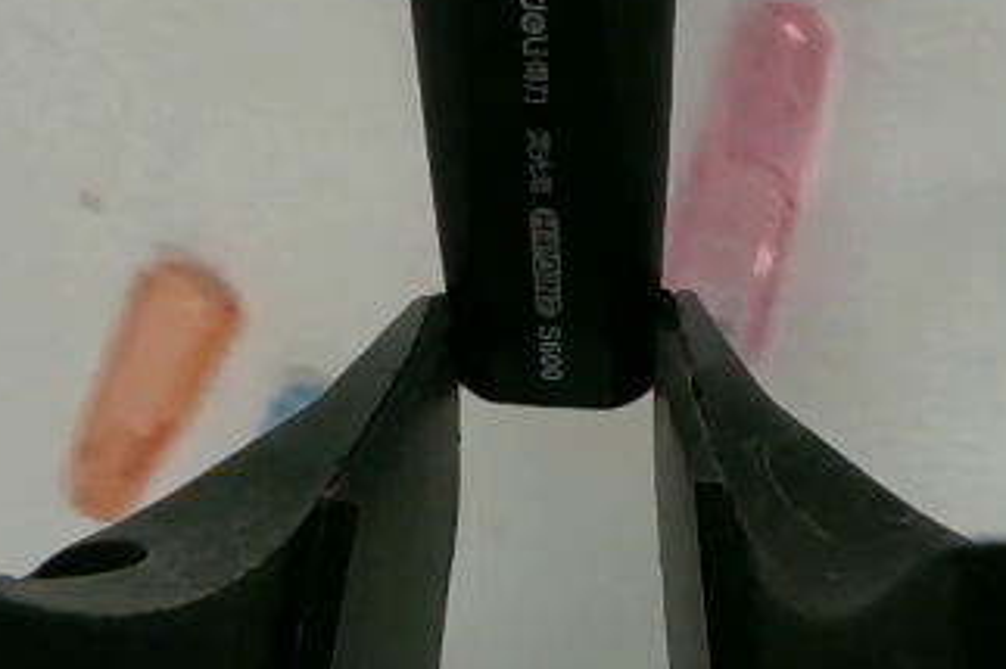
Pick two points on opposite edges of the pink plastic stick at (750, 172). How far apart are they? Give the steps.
Physical size ≈ 2.6 cm
Endpoints: (697, 159), (805, 187)
Apparent size = √((805 − 697)² + (187 − 159)²) = 112 px
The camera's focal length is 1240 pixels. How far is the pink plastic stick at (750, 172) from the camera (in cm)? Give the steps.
Depth = focal length × physical size / apparent size = 1240 × 2.6 / 112 = 28.8 cm
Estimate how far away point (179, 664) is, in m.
0.049
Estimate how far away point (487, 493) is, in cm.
32.5
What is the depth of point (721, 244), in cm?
29.0
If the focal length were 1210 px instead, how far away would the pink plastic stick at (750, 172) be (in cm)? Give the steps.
Depth = focal length × physical size / apparent size = 1210 × 2.6 / 112 = 28.1 cm
